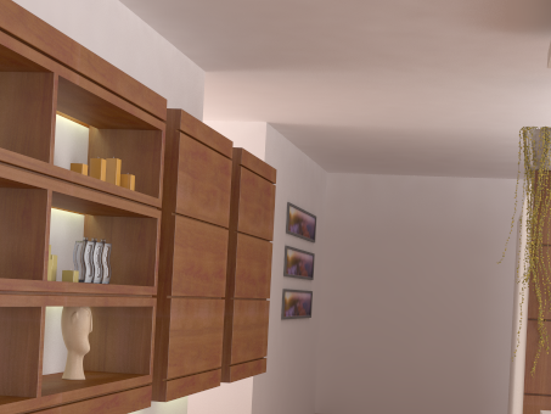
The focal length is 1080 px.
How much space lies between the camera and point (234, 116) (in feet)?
25.2

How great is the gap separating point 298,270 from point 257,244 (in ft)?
11.1

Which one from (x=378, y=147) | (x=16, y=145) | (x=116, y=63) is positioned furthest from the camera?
(x=378, y=147)

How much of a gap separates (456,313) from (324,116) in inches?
145

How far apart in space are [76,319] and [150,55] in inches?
72.4

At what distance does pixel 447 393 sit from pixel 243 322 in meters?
5.14

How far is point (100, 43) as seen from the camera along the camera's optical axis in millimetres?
4585

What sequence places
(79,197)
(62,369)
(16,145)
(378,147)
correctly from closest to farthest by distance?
(16,145) < (79,197) < (62,369) < (378,147)

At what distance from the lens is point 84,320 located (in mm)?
3780

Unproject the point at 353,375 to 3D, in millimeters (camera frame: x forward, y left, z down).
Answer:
(10553, -769, 1665)

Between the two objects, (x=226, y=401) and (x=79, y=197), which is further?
(x=226, y=401)

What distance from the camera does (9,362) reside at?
3153 millimetres

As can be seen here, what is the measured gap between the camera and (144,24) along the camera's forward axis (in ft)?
16.8

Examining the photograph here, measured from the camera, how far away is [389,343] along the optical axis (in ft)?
34.5

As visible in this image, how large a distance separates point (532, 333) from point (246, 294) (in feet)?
5.07

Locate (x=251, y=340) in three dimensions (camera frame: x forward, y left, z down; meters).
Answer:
(5.90, 0.13, 0.73)

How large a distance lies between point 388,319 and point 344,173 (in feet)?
4.96

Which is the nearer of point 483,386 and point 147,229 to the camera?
point 147,229

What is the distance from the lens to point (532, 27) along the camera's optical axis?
15.7 ft

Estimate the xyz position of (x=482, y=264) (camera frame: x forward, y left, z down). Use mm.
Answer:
(10410, -2012, 562)

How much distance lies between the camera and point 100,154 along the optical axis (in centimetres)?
427

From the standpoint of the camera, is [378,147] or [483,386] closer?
[378,147]

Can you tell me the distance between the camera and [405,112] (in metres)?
7.13
